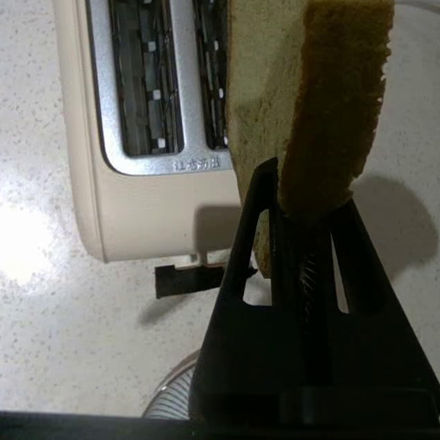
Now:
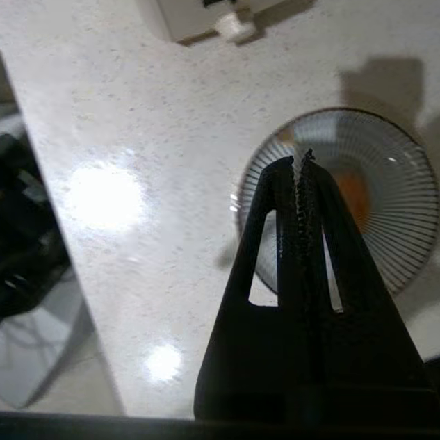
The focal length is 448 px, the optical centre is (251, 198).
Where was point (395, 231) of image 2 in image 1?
out of view
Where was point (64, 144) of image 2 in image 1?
out of view
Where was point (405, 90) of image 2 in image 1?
hidden
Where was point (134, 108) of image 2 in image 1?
[55, 292]
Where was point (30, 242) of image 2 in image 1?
out of view
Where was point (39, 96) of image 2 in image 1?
out of view
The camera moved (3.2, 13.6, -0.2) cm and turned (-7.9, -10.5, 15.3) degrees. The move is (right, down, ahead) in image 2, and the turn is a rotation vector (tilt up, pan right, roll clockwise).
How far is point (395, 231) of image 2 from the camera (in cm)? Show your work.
Same point in image 1: out of view, so can't triangulate
Depth by eye ≈ 41.7 cm
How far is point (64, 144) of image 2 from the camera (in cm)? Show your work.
Same point in image 1: out of view, so can't triangulate
Depth by eye ≈ 39.8 cm
